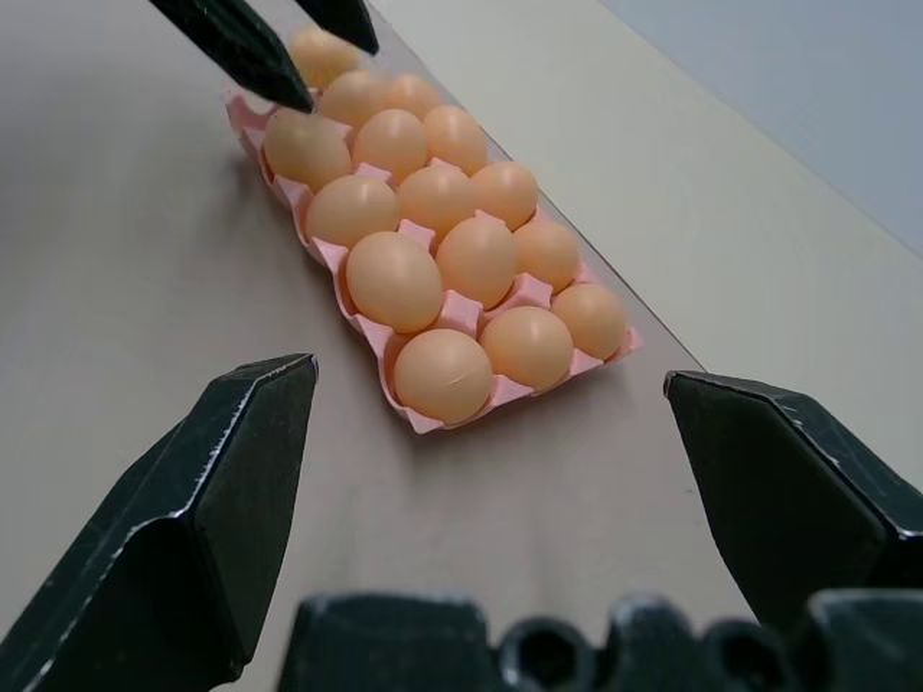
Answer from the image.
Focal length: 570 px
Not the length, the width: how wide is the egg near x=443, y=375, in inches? Roughly 1.5 inches.
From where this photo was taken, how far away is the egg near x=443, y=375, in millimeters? The camera is 221 millimeters from the egg near x=443, y=375.
